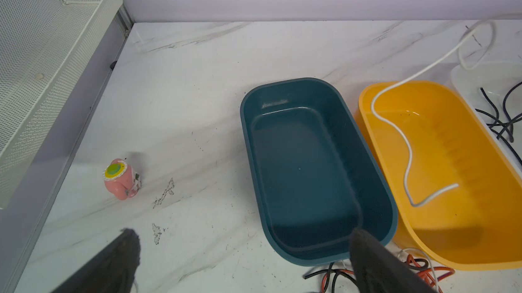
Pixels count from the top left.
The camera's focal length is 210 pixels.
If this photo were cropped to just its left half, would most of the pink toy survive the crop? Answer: yes
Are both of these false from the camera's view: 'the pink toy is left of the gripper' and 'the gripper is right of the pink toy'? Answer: no
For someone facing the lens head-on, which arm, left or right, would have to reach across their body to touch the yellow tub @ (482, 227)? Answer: right
